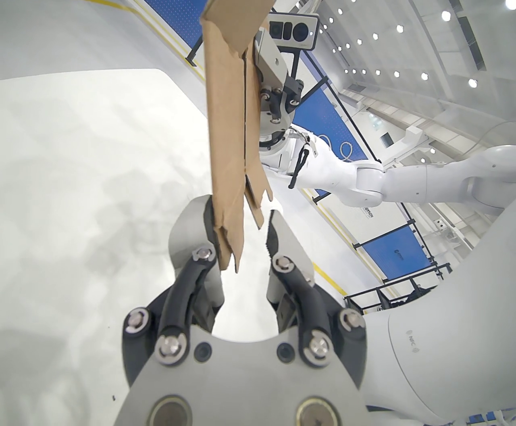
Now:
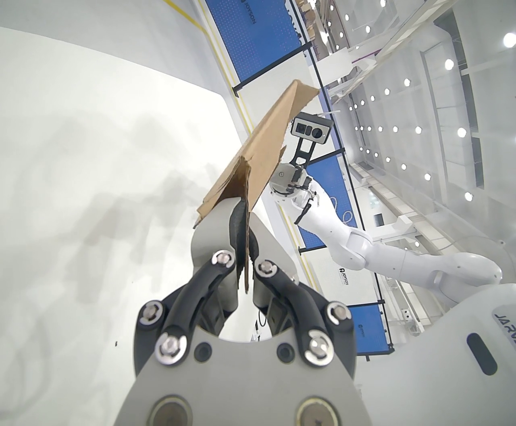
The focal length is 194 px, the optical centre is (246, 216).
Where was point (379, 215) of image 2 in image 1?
[386, 135]
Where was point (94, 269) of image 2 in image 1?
[54, 329]
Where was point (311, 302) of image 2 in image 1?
on the gripper
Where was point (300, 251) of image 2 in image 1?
[314, 200]
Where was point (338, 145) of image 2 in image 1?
[319, 75]
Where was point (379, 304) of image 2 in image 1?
[410, 224]
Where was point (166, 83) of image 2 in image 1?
[78, 81]
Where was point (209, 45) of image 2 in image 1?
[144, 23]
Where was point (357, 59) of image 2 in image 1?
out of view
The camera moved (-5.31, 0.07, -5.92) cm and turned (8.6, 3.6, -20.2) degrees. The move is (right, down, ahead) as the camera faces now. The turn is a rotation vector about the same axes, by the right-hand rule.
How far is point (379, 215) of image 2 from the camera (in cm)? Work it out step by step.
In image 1: (386, 135)
Lens distortion: too large to triangulate
Depth ≈ 539.6 cm
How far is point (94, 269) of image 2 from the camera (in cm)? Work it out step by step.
In image 1: (54, 329)
Lens distortion: too large to triangulate
Depth ≈ 19.3 cm
